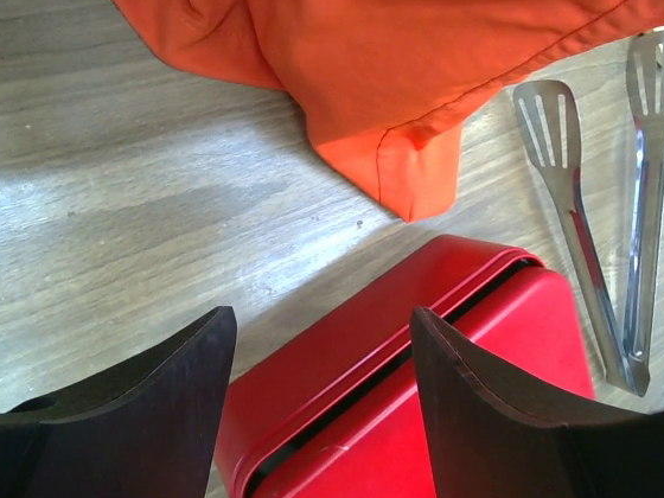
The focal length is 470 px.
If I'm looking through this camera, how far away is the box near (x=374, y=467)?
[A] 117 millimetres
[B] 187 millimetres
[B] 187 millimetres
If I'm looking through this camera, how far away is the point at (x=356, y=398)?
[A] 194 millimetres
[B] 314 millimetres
[A] 194 millimetres
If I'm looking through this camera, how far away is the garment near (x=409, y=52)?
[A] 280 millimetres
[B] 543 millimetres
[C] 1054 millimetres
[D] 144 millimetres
[D] 144 millimetres
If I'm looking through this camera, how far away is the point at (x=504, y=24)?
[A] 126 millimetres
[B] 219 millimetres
[A] 126 millimetres
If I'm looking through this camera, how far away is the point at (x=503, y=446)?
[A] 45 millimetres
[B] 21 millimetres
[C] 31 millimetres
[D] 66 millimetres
[D] 66 millimetres
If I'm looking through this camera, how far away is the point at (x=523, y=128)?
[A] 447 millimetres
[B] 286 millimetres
[B] 286 millimetres
